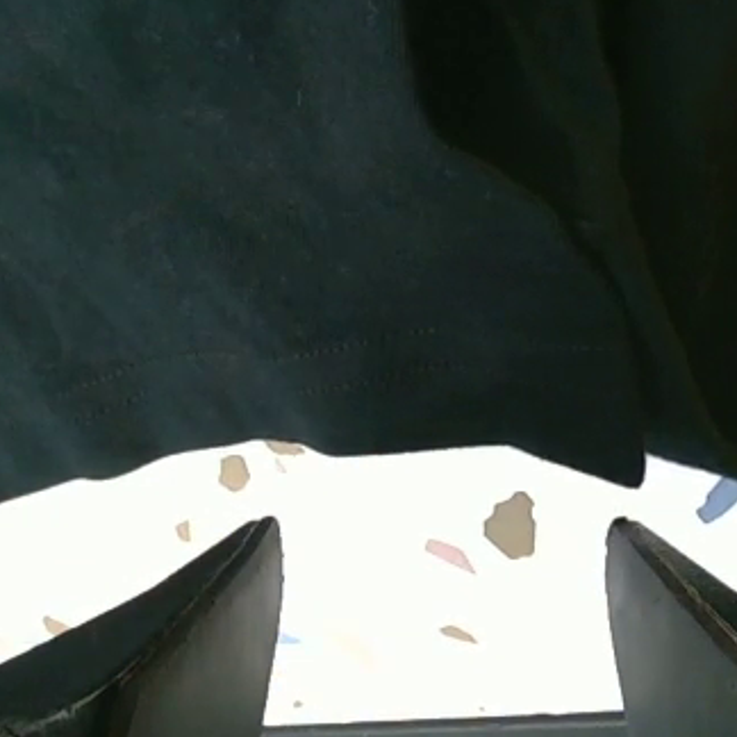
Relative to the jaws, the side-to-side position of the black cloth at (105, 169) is 5.6 cm left.
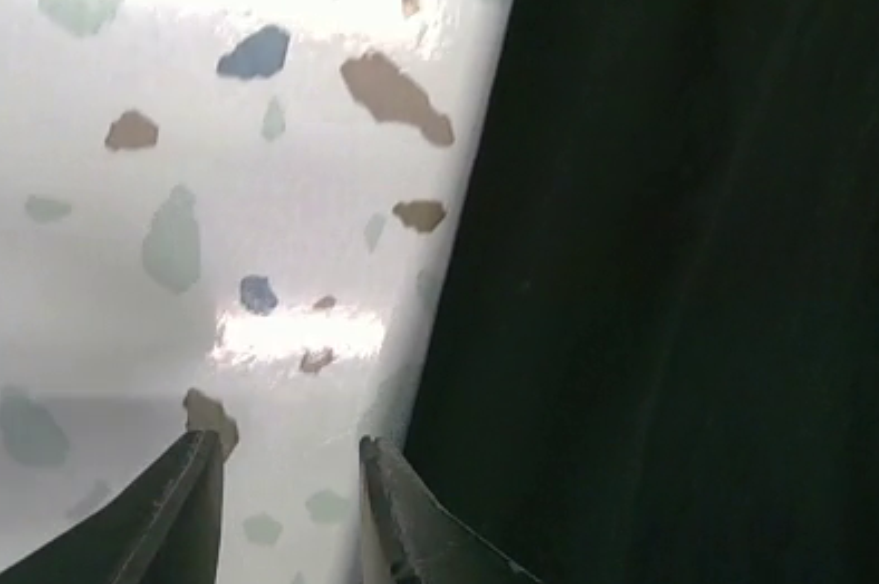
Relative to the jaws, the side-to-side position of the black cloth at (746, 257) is 12.0 cm right.
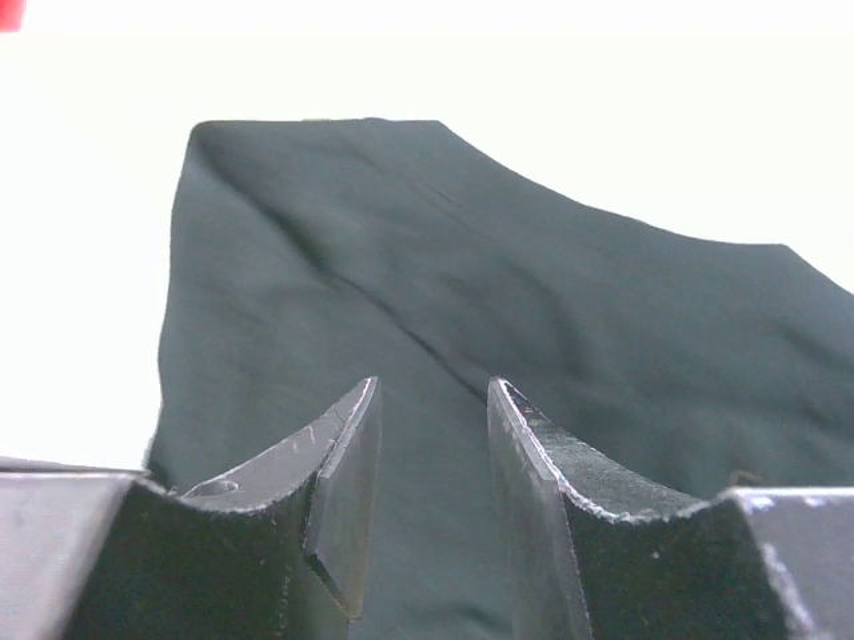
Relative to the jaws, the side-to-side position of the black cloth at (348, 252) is 3.4 cm left.
